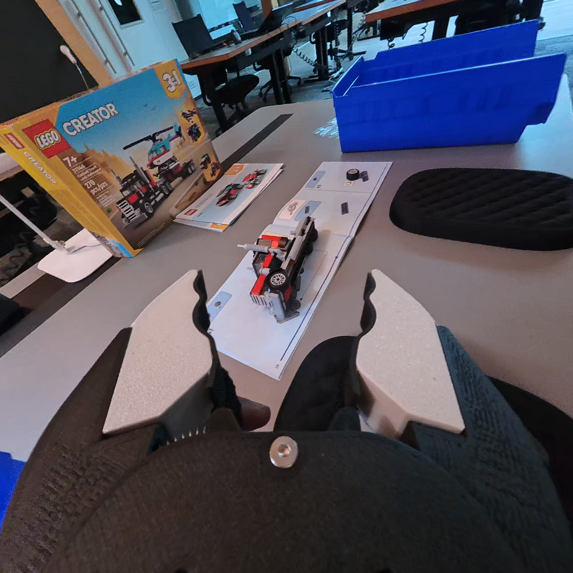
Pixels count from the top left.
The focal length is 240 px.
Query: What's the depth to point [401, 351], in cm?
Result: Around 7.6cm
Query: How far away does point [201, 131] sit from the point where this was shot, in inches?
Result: Around 17.6in
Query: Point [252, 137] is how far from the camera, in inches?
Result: Around 25.3in
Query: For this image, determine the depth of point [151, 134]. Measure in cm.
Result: Around 37.1cm
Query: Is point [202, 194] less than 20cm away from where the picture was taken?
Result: No
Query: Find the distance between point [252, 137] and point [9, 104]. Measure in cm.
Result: Around 45.4cm
